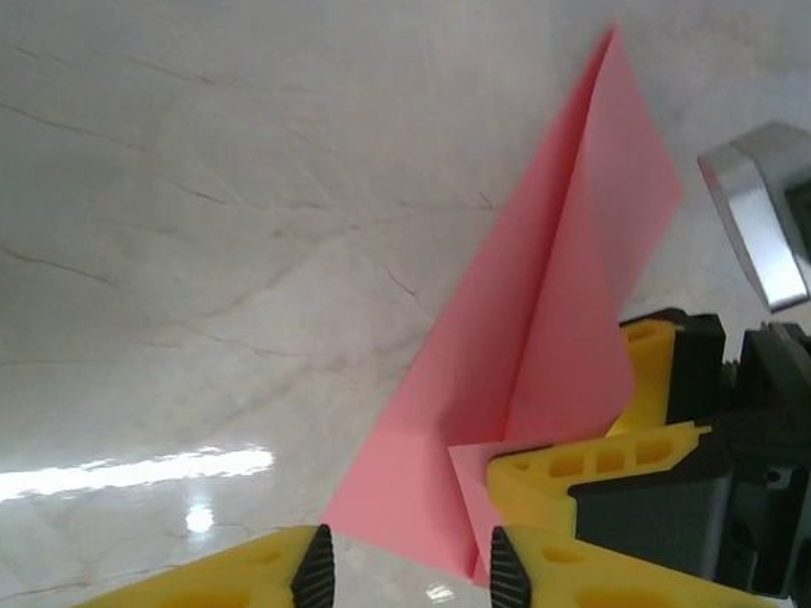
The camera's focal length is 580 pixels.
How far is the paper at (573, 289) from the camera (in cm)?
23.6
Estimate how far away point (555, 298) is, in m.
0.206
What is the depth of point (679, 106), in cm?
24.9
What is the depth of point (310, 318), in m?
0.148
